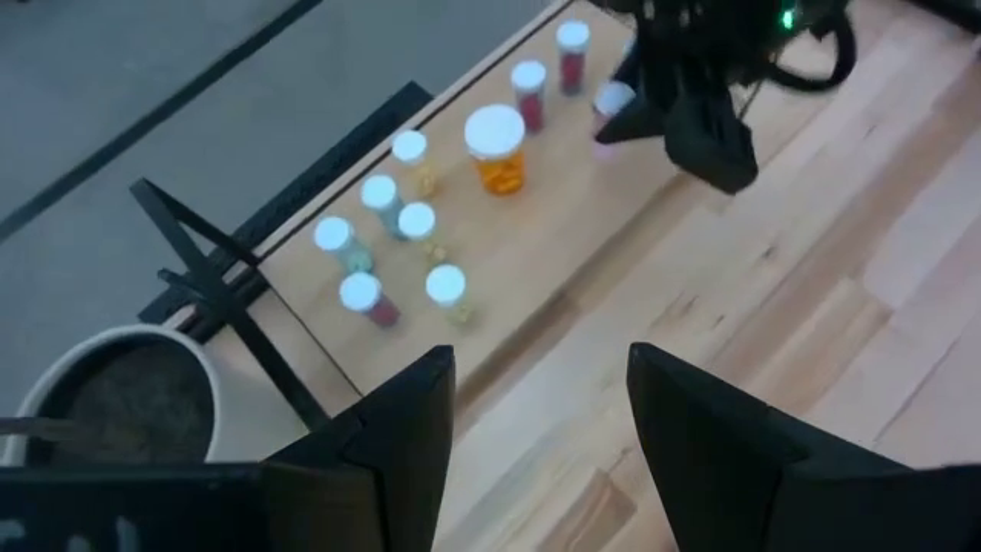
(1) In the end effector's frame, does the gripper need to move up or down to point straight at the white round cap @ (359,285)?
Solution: Down.
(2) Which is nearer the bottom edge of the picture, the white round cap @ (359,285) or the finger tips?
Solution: The finger tips.
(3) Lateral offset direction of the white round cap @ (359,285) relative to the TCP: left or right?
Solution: Left.
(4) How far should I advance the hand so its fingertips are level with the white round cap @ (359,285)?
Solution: Approximately 22.1 centimeters.
